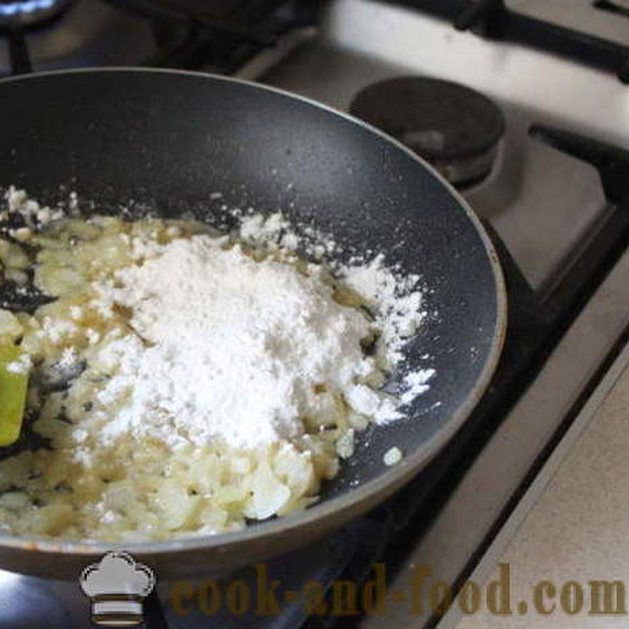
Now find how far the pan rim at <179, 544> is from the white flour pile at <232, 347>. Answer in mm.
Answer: 130mm.
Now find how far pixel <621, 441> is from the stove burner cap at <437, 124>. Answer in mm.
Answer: 167mm.
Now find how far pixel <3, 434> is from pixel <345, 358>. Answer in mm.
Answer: 132mm.
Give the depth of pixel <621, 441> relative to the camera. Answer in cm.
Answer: 57.9cm.
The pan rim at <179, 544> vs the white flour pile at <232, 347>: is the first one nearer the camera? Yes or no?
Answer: Yes.
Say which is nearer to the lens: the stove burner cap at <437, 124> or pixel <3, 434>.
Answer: Pixel <3, 434>.
